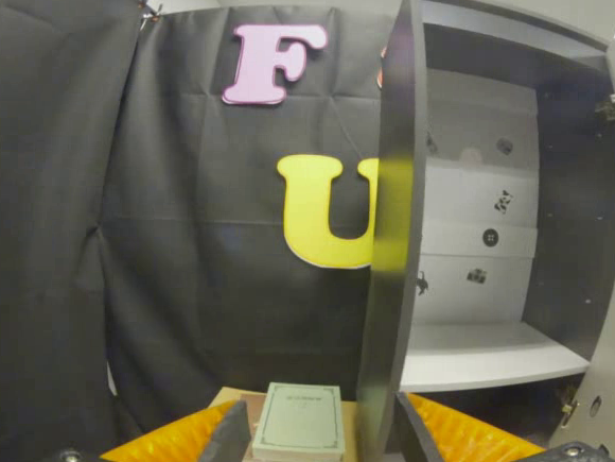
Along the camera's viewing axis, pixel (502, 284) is 0.676 metres out.
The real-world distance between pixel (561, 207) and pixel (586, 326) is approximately 0.285 metres.
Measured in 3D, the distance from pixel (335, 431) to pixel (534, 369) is 0.409 metres.
